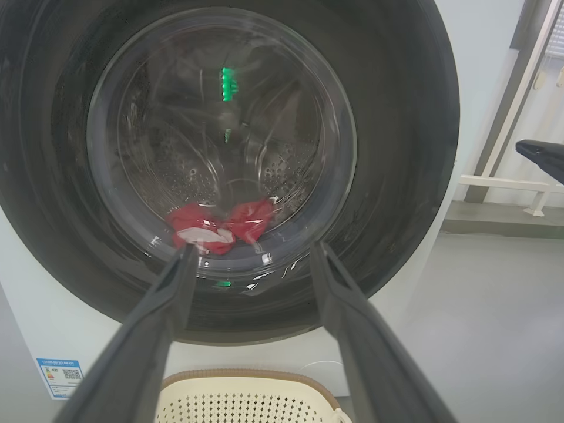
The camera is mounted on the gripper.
Query: Distance from pixel (157,44) to pixel (267,396)?
(A) 110 cm
(B) 51 cm
(C) 24 cm
Result: (B)
Query: From this vantage point, how far off is pixel (417,158)?
(A) 45 cm
(B) 65 cm
(C) 31 cm
(D) 22 cm
Result: (C)
Query: I want to know how far pixel (89,212) is from the camera.
(A) 71 cm
(B) 47 cm
(C) 21 cm
(D) 31 cm
Result: (D)
Query: Which is the far one, pixel (129,180) or pixel (157,44)?
(A) pixel (129,180)
(B) pixel (157,44)
Result: (A)
